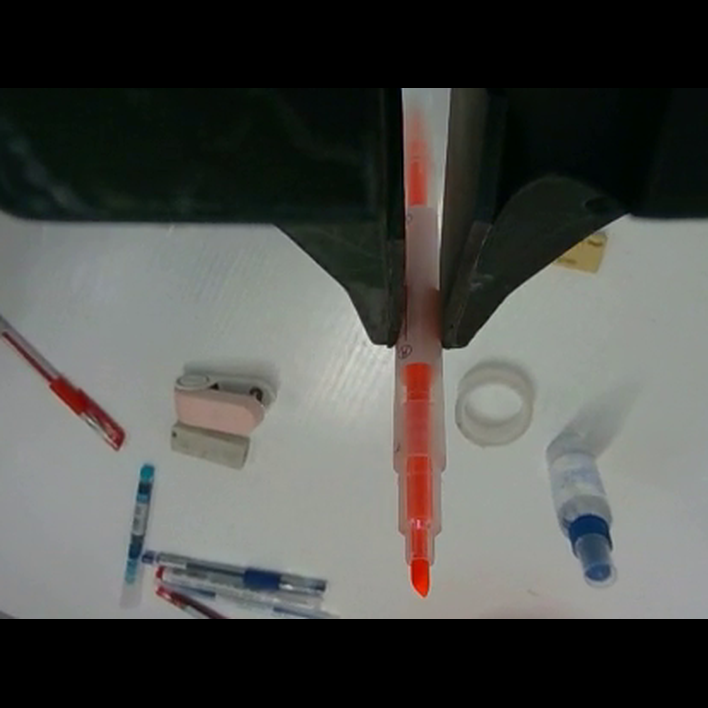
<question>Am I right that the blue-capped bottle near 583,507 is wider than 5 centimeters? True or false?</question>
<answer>False.</answer>
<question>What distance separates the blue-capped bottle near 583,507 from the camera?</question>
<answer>Roughly 37.8 centimeters.</answer>
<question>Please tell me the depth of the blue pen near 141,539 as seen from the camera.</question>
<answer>It's 52.0 centimeters away.</answer>
